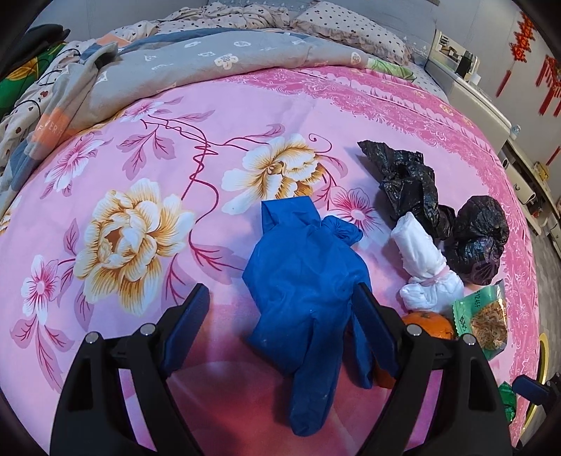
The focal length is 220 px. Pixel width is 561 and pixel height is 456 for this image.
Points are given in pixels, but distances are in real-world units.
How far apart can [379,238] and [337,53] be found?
0.511 metres

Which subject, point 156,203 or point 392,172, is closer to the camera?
point 156,203

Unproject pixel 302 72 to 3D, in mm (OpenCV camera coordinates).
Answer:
(44, -322, 360)

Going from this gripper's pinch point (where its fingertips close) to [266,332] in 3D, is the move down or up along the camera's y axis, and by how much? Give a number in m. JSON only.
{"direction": "down", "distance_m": 0.018}

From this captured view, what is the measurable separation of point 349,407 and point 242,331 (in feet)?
0.268

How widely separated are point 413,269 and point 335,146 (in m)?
0.149

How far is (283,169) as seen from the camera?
0.185m

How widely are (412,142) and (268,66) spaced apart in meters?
0.305

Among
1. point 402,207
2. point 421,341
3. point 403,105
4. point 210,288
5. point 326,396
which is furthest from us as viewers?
point 403,105

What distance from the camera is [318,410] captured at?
0.083 meters

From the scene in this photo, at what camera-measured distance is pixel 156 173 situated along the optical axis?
17.3 centimetres

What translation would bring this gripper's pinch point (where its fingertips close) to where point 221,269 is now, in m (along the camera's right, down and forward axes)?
(-0.039, -0.007, 0.005)

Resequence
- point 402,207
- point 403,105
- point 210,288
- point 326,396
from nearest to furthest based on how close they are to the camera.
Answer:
1. point 326,396
2. point 210,288
3. point 402,207
4. point 403,105

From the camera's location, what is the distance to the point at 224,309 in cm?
11.9

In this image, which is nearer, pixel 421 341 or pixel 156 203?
pixel 421 341

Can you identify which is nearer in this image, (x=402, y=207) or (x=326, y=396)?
(x=326, y=396)

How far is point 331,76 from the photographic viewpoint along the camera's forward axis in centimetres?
36.7

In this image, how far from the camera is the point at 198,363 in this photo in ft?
0.314

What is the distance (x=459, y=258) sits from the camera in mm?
139

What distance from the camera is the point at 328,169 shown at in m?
0.194

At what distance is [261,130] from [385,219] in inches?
6.21

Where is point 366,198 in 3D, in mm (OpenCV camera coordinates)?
(78, -27, 186)

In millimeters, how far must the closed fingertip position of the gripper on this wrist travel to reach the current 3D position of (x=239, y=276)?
27

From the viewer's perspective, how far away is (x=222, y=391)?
0.291 feet

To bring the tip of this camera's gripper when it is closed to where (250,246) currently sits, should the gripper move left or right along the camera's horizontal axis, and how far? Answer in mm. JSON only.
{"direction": "left", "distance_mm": 21}

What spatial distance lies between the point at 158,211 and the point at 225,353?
120mm

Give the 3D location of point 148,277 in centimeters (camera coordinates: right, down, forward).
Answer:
(-9.1, 3.4, 12.4)
